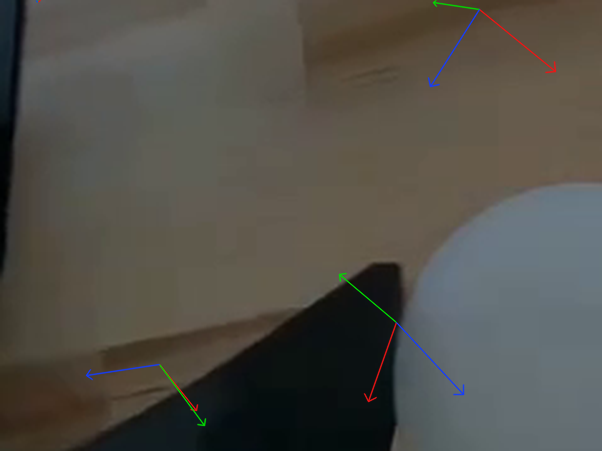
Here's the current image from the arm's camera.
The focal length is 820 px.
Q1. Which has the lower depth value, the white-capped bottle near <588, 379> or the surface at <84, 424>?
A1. the white-capped bottle near <588, 379>

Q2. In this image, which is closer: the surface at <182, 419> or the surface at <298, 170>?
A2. the surface at <182, 419>

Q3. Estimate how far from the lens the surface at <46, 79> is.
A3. 26.9 cm

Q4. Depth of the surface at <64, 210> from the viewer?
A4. 25.3 cm

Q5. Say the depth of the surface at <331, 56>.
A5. 22.7 cm

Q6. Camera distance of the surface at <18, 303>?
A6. 25.1 cm

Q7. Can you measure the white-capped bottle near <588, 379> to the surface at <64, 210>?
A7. 19.2 cm

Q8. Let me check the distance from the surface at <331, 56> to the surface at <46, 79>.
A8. 9.3 cm

